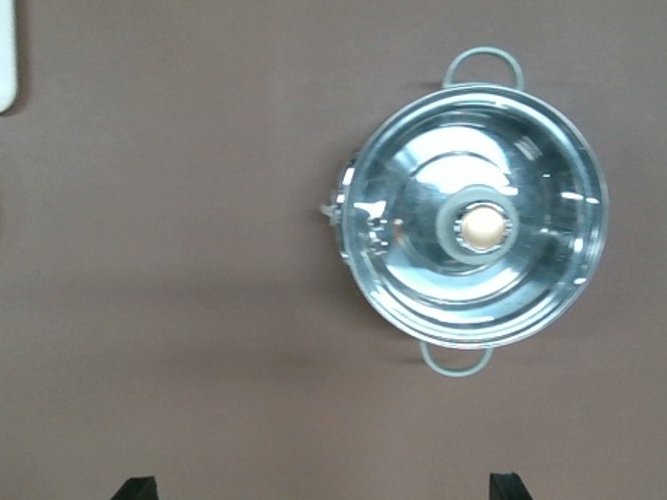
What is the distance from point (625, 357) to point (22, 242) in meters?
0.736

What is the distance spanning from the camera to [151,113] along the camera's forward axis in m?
0.655

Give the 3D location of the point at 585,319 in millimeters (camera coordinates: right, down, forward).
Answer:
(299, 83, 648)

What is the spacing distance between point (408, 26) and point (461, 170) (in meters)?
0.170

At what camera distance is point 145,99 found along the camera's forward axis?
25.74 inches

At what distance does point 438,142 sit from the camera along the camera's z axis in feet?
1.933

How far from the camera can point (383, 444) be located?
686 mm

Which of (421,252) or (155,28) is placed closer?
(421,252)

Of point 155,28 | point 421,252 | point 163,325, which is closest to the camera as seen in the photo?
point 421,252

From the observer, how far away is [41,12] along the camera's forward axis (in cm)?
64.9

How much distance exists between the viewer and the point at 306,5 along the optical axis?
2.061ft

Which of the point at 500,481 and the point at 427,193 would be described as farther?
the point at 427,193

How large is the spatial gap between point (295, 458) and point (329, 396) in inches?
3.74

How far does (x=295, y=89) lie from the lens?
64.0 centimetres

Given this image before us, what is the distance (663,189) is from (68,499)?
0.828 meters

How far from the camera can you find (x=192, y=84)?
2.127 feet

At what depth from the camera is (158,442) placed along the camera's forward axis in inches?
27.81

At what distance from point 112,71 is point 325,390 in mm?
444

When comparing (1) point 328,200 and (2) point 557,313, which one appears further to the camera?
(1) point 328,200

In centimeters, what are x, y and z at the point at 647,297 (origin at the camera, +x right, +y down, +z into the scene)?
(37.1, 5.6, 63.9)

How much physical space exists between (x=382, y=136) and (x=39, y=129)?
411 millimetres

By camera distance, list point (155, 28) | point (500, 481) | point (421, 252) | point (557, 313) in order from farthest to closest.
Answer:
point (155, 28) → point (421, 252) → point (557, 313) → point (500, 481)

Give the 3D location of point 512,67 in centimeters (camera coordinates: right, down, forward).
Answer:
(19.7, -20.0, 61.6)
